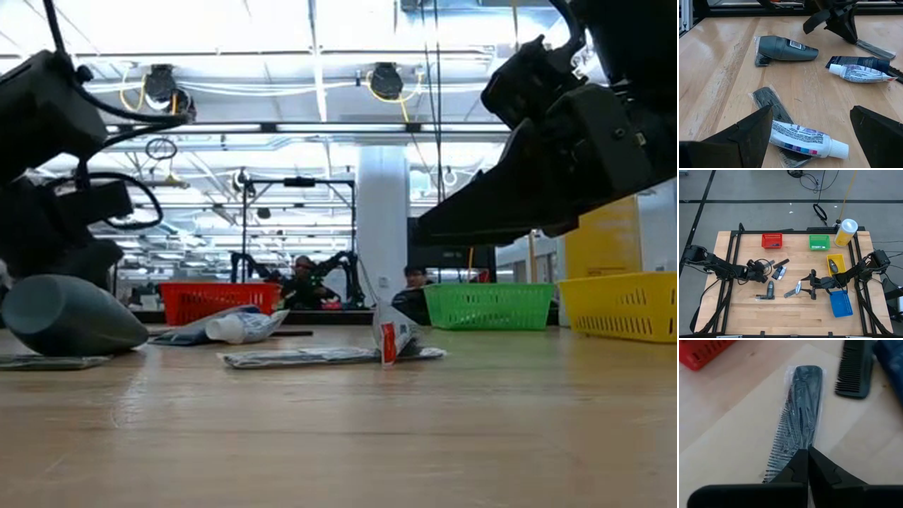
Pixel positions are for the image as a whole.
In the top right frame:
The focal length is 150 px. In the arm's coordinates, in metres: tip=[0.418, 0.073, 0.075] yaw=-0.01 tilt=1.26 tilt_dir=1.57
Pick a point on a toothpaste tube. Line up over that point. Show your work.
Toothpaste tube: pixel (805, 138)
Going straight down, the gripper lands at: (810, 152)
Error right in the image ≈ -0.004 m
Error up in the image ≈ 0.014 m
Image right, in the arm's axes = (cos(yaw), sin(yaw)) = (cos(-0.01), sin(-0.01)) = (1.000, -0.010)
Image up, in the arm's axes = (-sin(yaw), cos(yaw)) = (0.010, 1.000)
Move = error right × image right + error up × image up = -0.004 × (1.000, -0.010) + 0.014 × (0.010, 1.000) = (-0.004, 0.014) m
New position = tip + move = (0.418, 0.073) + (-0.004, 0.014) = (0.414, 0.087) m
Distance to move = √((-0.004)² + 0.014²) = 0.015 m
Lined up before moving (within 0.02 m)? 0.015 < 0.02, so yes
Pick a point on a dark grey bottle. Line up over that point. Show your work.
Dark grey bottle: pixel (784, 49)
Going straight down, the gripper lands at: (810, 152)
Error right in the image ≈ -0.035 m
Error up in the image ≈ 0.179 m
Image right, in the arm's axes = (cos(yaw), sin(yaw)) = (cos(-0.01), sin(-0.01)) = (1.000, -0.010)
Image up, in the arm's axes = (-sin(yaw), cos(yaw)) = (0.010, 1.000)
Move = error right × image right + error up × image up = -0.035 × (1.000, -0.010) + 0.179 × (0.010, 1.000) = (-0.033, 0.179) m
New position = tip + move = (0.418, 0.073) + (-0.033, 0.179) = (0.385, 0.252) m
Distance to move = √((-0.033)² + 0.179²) = 0.182 m
Lined up before moving (within 0.02 m)? 0.182 ≥ 0.02, so no
